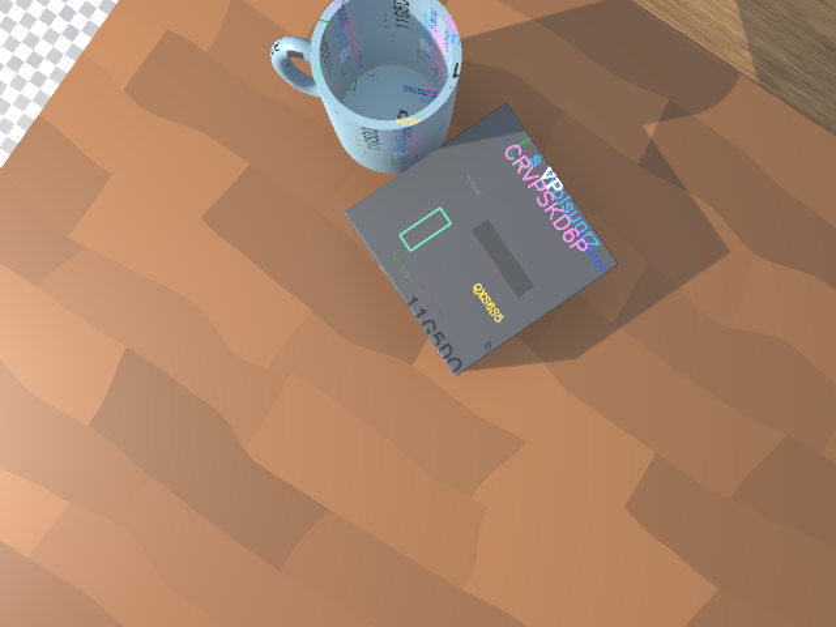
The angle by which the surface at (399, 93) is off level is 0°.
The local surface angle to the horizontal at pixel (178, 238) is 0°.
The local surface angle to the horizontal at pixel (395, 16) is 90°.
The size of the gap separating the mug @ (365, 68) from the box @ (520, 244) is 0.4 cm.
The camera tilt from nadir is 2°.
